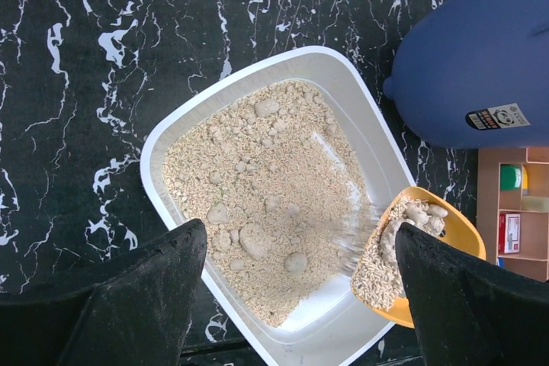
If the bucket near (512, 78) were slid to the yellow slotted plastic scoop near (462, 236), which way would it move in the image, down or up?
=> down
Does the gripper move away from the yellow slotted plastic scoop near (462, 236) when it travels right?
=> no
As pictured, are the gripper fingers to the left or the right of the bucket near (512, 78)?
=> left
